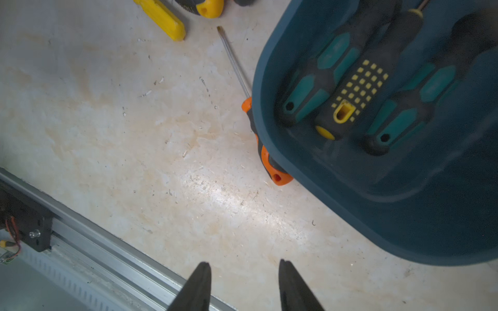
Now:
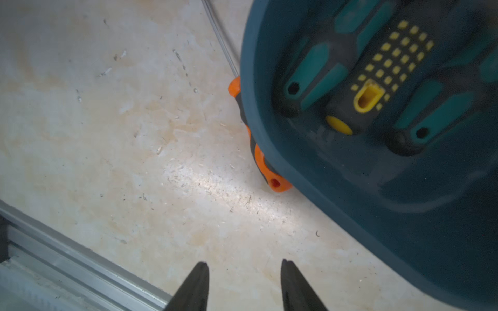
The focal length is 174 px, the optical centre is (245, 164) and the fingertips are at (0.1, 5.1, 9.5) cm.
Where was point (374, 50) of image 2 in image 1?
[347, 80]
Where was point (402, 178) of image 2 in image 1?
[378, 175]
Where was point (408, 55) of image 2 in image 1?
[370, 83]
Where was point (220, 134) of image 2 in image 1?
[234, 141]
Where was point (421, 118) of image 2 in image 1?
[383, 127]
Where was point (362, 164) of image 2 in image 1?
[345, 164]
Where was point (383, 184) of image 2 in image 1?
[363, 180]
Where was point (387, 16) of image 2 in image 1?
[355, 57]
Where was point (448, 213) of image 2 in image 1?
[415, 201]
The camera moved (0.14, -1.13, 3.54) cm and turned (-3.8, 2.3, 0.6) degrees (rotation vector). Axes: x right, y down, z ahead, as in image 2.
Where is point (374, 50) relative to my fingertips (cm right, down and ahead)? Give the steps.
Match in image 1: (347, 80)
Lens distortion: small
With the camera's turn undone = (347, 80) rotated by (3.8, -2.3, -0.6) degrees = (340, 66)
Disparity in x = 340 − 374 = -34 px
Pixels from centre = 340 − 245 = 95 px
Depth = (focal length × move right − pixels from centre × move ahead) / disparity = (174 × 0.14 − 95 × 3.54) / (-34) = (24.36 − 336.3) / (-34) = -311.94 / (-34) = 9.2 cm
Right of the camera ≈ 6.8 cm
Down from the camera ≈ -5.6 cm
From the fingertips = (right, down, depth) − fingertips = (6.8, -5.6, 9.2) − (0.1, 5.1, 9.5) = (6.7, -10.7, -0.3) cm
Would closing now pinch that exact spot? no
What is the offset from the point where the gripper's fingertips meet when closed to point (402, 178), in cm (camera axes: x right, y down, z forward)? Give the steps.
Match in image 1: (378, 175)
Lens distortion: small
With the camera's turn undone = (378, 175) rotated by (3.8, -2.3, -0.6) degrees = (367, 162)
Disparity in x = 367 − 402 = -35 px
Pixels from centre = 367 − 245 = 122 px
Depth = (focal length × move right − pixels from centre × move ahead) / disparity = (174 × 0.14 − 122 × 3.54) / (-35) = (24.36 − 431.88) / (-35) = -407.52 / (-35) = 11.6 cm
Right of the camera = (x − centre x) × depth / focal length = (402 − 245) × 11.6 / 174 = 10.5 cm
Down from the camera = (y − centre y) × depth / focal length = (178 − 164) × 11.6 / 174 = 0.9 cm
From the fingertips = (right, down, depth) − fingertips = (10.5, 0.9, 11.6) − (0.1, 5.1, 9.5) = (10.4, -4.2, 2.1) cm
Would closing now pinch that exact spot? no
